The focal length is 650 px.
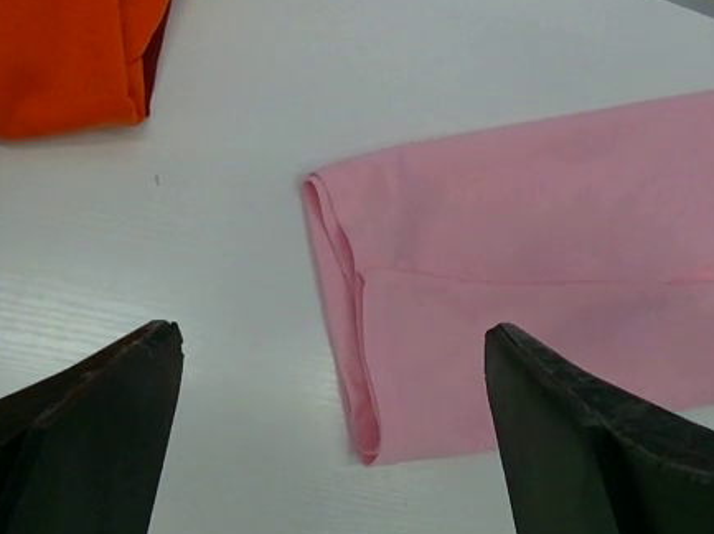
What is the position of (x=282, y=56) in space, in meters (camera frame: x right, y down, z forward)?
(-0.046, -0.131, 0.400)

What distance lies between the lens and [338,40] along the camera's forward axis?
0.414m

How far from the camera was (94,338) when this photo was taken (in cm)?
33.8

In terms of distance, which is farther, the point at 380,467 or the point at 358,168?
the point at 358,168

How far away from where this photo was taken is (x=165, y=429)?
0.458ft

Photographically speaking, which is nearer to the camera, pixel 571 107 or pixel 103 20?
pixel 103 20

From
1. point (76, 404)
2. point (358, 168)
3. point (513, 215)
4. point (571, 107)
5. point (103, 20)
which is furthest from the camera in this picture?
point (571, 107)

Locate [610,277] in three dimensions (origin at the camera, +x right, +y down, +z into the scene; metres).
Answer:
(0.173, 0.007, 0.438)

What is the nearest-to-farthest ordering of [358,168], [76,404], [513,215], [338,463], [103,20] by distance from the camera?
[76,404], [103,20], [338,463], [358,168], [513,215]

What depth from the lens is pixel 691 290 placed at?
0.454 metres

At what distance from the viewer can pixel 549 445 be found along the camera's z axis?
10.2 cm

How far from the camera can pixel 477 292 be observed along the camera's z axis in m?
0.408

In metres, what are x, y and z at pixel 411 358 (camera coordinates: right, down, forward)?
(0.033, 0.055, 0.388)

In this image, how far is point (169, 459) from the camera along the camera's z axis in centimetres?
33.8

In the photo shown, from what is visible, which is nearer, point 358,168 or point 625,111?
point 358,168

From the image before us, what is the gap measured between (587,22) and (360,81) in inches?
7.62

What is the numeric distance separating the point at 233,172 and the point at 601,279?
9.96 inches

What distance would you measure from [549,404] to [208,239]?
11.46 inches

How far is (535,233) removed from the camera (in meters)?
0.428

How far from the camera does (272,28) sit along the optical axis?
401mm

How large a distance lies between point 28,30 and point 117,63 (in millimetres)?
43

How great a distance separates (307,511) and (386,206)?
0.184m

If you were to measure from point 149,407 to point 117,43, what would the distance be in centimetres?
26.1
